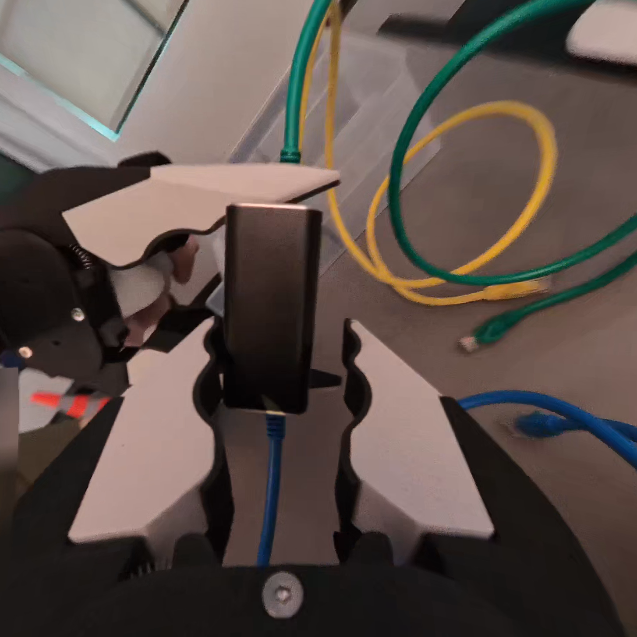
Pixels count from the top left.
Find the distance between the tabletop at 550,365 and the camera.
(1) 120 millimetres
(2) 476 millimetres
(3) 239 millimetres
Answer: 3
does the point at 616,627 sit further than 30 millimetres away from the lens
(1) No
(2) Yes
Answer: 2
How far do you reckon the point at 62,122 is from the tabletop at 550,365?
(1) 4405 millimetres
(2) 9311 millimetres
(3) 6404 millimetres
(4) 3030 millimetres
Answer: 4
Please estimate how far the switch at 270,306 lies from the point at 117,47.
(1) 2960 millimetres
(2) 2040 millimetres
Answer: 1
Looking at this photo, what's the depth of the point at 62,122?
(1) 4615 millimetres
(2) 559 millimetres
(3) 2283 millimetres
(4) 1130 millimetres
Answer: 3
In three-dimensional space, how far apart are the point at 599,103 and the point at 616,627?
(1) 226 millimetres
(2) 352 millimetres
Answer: 2
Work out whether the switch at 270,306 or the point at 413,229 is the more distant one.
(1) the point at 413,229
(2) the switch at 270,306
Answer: 1
